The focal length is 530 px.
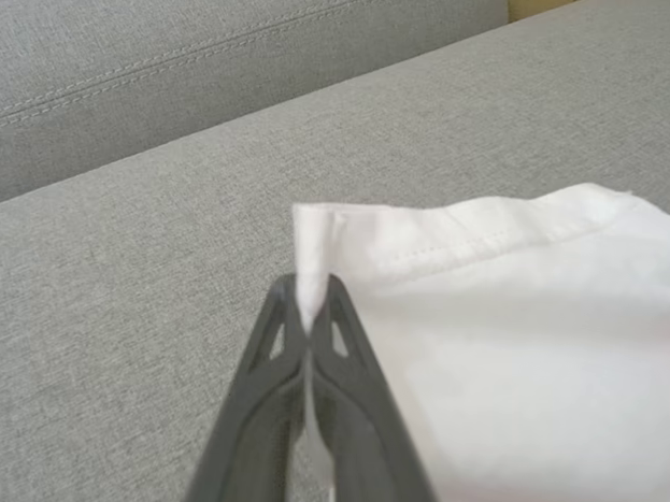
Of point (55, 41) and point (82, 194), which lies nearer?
point (82, 194)

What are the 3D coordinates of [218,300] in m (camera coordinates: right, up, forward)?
(-0.042, -0.018, 0.188)

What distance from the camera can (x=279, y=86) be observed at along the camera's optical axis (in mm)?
382

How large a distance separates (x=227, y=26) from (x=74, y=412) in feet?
0.933

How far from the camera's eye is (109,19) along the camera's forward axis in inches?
13.15

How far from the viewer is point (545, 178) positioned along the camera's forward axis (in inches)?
8.94

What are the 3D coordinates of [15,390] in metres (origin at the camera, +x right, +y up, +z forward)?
(-0.105, -0.046, 0.166)

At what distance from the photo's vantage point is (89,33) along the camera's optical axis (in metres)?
0.328

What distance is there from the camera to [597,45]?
307mm

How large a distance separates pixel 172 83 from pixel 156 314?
8.46 inches

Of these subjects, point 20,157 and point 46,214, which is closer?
point 46,214

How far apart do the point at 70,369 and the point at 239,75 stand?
25.4cm

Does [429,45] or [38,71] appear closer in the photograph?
[38,71]

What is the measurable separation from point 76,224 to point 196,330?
0.274 feet

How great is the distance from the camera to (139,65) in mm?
335

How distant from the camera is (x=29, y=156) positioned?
31.6cm

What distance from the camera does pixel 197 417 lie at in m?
0.162
